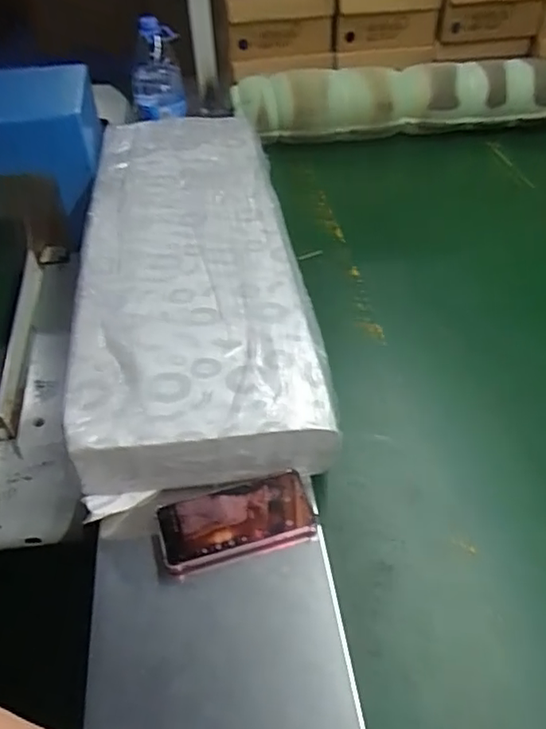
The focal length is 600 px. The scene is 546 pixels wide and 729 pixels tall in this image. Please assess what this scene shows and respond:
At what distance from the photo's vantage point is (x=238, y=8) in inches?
55.63

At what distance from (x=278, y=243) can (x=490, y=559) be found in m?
0.53

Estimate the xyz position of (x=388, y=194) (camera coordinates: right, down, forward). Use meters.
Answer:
(0.273, -0.400, 1.438)

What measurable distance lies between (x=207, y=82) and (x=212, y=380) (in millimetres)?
870

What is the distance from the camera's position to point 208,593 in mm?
586

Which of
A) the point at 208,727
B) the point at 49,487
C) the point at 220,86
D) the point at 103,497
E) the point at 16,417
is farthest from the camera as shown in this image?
the point at 220,86

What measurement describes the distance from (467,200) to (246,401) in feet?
3.23

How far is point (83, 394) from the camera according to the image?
0.68m

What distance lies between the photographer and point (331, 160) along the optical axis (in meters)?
1.41

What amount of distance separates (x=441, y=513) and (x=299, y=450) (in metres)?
0.18

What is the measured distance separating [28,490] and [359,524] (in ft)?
1.38

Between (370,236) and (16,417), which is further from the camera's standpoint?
(370,236)

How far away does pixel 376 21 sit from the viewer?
1.38m

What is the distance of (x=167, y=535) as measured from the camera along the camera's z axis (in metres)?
0.62

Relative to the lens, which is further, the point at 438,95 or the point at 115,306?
the point at 438,95

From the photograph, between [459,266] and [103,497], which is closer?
[103,497]

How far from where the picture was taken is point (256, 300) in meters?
0.80

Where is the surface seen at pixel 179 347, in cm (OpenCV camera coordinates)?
(-11.1, -1.9, 72.1)

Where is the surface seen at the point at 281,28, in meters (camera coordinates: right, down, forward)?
(0.019, -0.719, 1.328)

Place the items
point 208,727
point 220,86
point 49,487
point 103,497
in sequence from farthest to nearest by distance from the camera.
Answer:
point 220,86, point 49,487, point 103,497, point 208,727

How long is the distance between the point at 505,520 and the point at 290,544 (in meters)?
0.25

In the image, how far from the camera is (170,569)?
593 millimetres

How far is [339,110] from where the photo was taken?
1.35 metres
